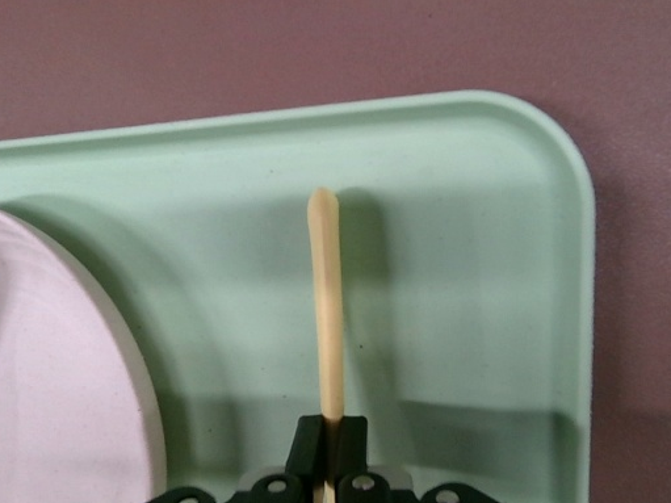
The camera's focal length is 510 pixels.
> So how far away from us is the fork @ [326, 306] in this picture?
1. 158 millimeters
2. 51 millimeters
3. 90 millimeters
1
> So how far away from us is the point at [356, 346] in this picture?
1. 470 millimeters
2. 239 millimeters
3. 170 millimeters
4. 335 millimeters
3
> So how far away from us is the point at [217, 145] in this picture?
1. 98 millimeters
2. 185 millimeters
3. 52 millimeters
2
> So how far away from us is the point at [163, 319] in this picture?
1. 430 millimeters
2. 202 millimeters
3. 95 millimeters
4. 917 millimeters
2
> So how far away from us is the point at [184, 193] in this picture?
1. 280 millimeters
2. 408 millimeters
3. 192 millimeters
3
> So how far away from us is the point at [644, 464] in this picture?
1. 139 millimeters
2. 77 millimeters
1
